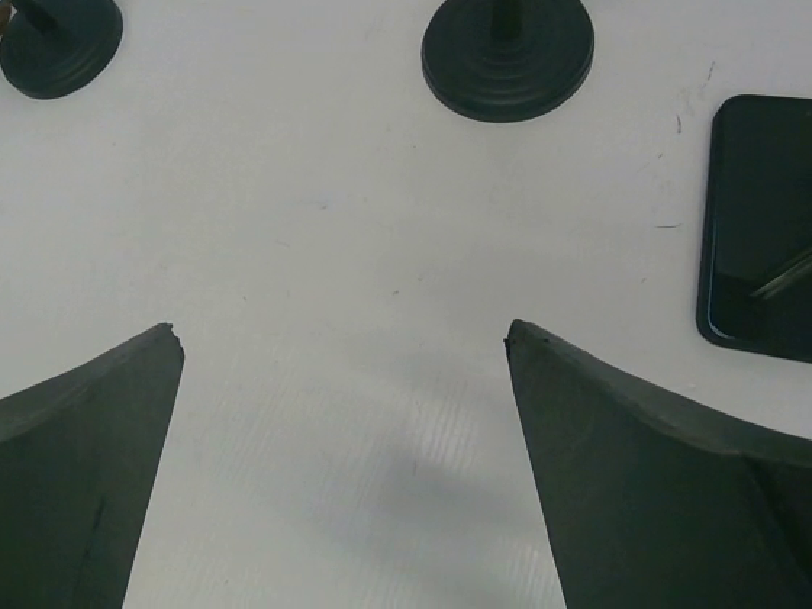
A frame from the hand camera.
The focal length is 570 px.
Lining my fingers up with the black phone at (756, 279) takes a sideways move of 216 mm right.
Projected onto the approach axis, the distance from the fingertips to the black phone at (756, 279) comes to 102 mm.
